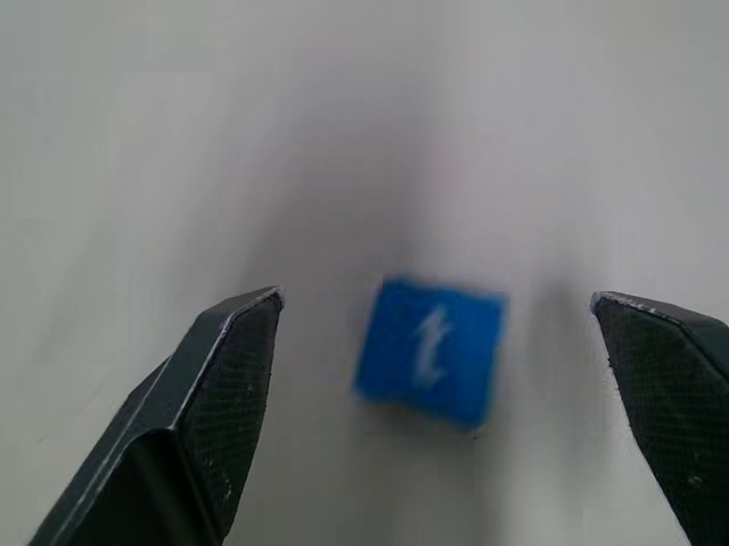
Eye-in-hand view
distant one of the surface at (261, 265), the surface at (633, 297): the surface at (261, 265)
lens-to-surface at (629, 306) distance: 8 cm
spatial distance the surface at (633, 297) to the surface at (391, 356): 5 cm
